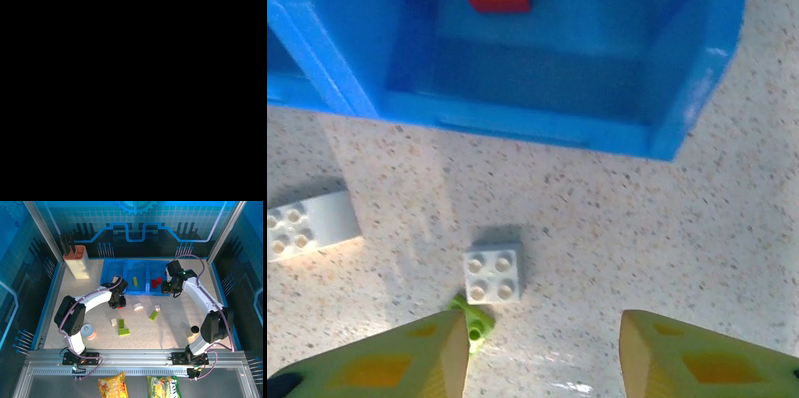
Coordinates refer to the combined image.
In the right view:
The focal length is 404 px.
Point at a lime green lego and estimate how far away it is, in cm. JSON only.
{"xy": [475, 323], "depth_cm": 24.7}
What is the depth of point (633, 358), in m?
0.08
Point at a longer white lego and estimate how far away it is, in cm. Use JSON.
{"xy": [307, 224], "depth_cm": 24.3}
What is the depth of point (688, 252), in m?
0.24
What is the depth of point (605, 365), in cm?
25.1
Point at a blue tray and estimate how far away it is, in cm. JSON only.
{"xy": [516, 120], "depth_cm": 18.8}
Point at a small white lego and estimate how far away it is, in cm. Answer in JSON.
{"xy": [492, 271], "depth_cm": 23.3}
